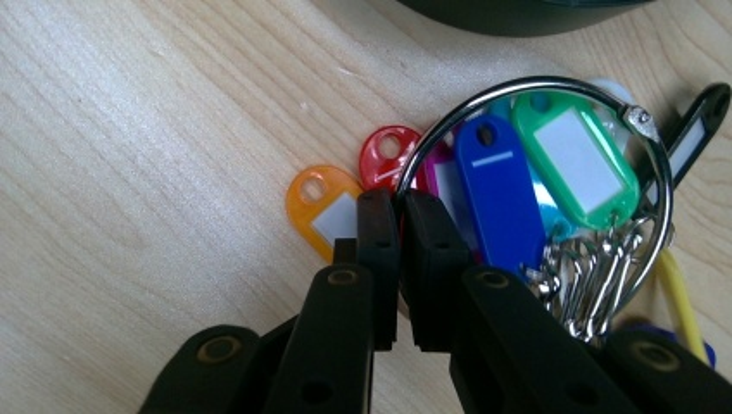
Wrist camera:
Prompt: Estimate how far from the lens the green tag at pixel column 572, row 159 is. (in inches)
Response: 4.6 inches.

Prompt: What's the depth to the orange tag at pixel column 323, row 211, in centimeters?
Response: 11.1 centimeters.

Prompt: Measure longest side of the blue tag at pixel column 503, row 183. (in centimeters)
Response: 4.5 centimeters.

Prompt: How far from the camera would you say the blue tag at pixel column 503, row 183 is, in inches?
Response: 4.2 inches.

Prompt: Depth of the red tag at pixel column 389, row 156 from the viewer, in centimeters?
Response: 11.1 centimeters.

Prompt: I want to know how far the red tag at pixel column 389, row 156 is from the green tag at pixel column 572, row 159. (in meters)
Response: 0.058 meters.

